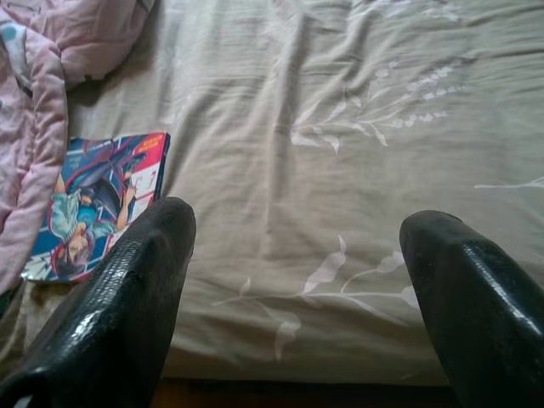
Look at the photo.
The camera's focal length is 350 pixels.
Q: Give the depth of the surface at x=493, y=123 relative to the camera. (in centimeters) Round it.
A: 39 centimeters
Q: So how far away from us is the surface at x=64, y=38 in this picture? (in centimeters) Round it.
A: 54 centimeters
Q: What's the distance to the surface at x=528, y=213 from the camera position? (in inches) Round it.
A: 13 inches
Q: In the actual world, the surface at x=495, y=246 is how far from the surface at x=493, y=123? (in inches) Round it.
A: 16 inches
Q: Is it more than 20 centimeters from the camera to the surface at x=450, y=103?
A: yep
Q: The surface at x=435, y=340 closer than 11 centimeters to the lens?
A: yep
